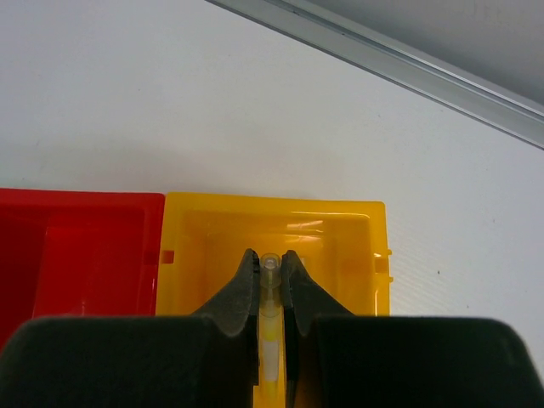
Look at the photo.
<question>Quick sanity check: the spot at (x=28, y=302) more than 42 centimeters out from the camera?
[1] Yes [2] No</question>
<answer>2</answer>
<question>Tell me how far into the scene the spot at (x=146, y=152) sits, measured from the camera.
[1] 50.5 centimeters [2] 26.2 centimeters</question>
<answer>2</answer>
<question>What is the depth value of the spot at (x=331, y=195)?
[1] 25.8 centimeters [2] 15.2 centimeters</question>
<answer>1</answer>
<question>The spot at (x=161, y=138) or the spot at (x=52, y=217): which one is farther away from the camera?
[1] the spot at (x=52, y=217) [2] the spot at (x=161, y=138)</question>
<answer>2</answer>
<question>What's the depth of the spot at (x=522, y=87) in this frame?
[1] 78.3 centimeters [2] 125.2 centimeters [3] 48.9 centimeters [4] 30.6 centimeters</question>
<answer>4</answer>
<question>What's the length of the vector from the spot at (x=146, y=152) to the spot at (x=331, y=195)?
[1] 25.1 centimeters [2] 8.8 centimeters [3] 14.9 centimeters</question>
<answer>3</answer>
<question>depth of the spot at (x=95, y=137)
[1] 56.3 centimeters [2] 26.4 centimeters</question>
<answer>2</answer>
